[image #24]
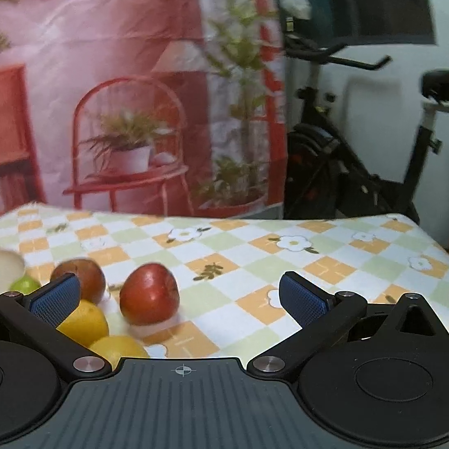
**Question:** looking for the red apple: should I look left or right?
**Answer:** Left.

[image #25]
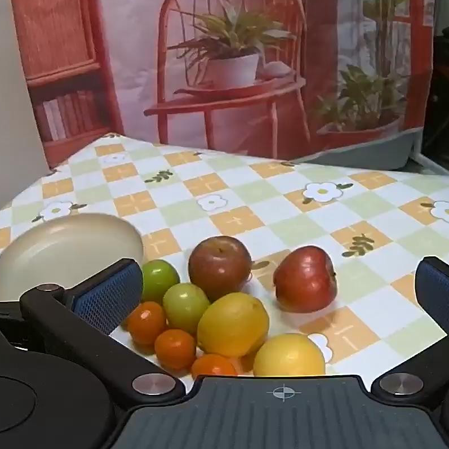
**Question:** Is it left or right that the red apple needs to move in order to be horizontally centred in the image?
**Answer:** Left.

